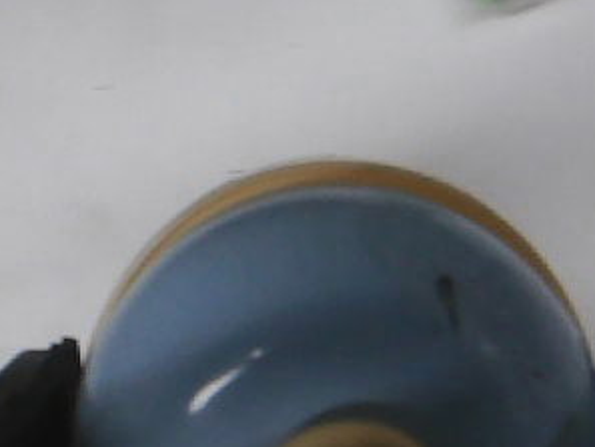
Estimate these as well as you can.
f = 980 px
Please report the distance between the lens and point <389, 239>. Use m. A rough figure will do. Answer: Roughly 0.09 metres from the viewpoint.
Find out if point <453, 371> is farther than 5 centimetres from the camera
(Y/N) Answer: Y.
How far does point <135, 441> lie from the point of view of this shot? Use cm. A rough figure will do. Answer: Approximately 9 centimetres.
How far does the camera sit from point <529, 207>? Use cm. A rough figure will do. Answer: Depth: 24 centimetres.
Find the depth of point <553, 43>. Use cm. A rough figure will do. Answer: Roughly 24 centimetres.
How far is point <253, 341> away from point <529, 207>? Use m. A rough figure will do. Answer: Straight line: 0.16 metres.
